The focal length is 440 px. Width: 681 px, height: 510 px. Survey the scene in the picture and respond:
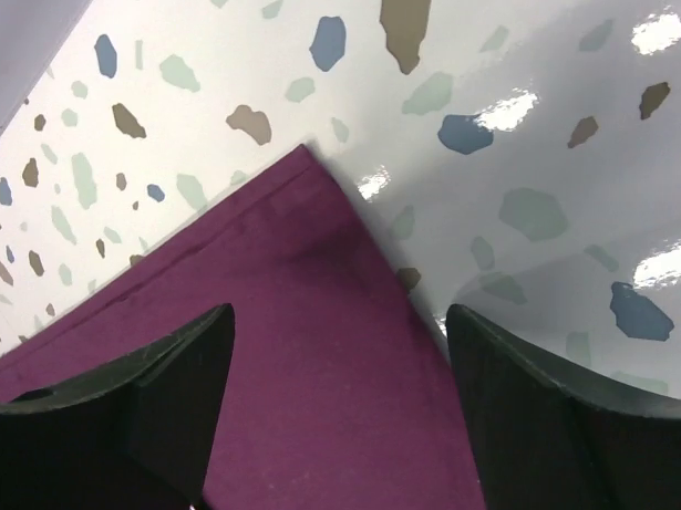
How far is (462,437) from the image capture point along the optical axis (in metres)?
0.165

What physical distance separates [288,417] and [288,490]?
0.166 feet

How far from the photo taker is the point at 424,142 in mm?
133

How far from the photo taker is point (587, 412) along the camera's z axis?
63 mm

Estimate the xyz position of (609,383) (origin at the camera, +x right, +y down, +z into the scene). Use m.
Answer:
(0.050, 0.024, 0.079)

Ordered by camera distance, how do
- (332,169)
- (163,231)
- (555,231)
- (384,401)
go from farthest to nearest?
(163,231)
(384,401)
(332,169)
(555,231)

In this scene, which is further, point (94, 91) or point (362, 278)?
point (94, 91)

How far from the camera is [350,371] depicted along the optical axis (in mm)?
176

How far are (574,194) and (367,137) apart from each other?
6.4 cm

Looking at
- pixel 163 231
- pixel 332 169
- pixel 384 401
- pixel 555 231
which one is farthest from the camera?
pixel 163 231

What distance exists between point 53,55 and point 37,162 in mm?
57

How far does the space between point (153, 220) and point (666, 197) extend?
0.620 ft

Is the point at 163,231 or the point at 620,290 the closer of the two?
the point at 620,290

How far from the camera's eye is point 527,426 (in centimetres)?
8.4

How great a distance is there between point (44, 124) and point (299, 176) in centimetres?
13.8

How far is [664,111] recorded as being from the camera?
10.6 cm

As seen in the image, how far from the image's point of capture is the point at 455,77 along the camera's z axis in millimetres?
123

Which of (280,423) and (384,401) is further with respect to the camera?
(280,423)

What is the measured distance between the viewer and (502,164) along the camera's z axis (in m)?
0.126

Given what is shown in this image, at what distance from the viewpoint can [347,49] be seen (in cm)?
13.4

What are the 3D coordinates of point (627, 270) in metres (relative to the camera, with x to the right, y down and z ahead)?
(0.082, 0.004, 0.122)

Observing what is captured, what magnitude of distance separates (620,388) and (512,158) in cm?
7.1

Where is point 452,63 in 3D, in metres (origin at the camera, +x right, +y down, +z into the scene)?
(0.032, -0.054, 0.123)
